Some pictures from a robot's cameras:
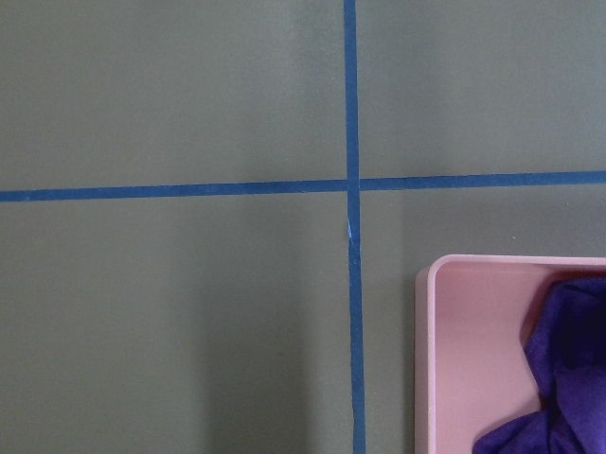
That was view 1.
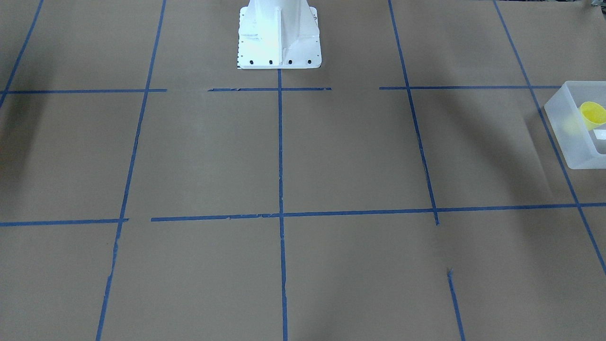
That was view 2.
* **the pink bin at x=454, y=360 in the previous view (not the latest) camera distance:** 349 millimeters
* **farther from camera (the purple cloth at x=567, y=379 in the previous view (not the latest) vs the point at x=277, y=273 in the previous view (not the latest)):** the point at x=277, y=273 in the previous view (not the latest)
